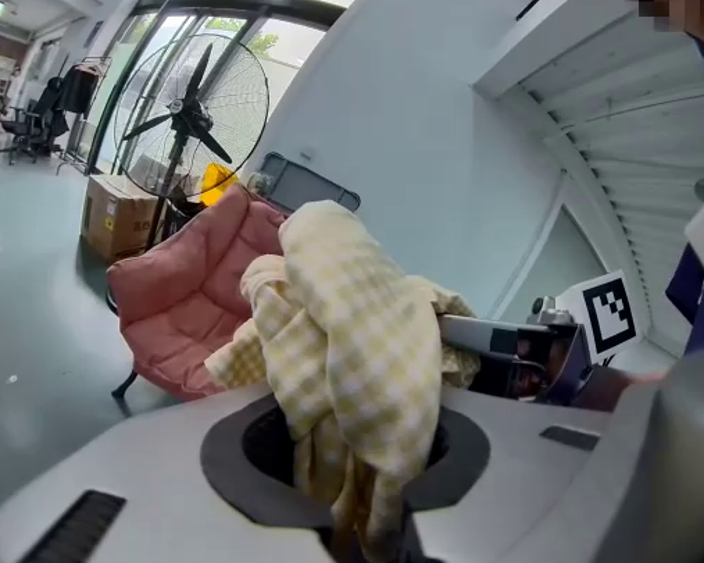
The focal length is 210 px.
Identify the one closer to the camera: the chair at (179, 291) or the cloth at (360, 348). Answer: The cloth.
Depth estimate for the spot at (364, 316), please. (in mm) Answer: 82 millimeters.
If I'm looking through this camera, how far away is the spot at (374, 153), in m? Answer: 1.375 meters.
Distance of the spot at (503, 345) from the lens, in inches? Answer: 5.8 inches.
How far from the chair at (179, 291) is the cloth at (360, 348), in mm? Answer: 819 millimeters.
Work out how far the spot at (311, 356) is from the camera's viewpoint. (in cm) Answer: 8.3 centimeters.
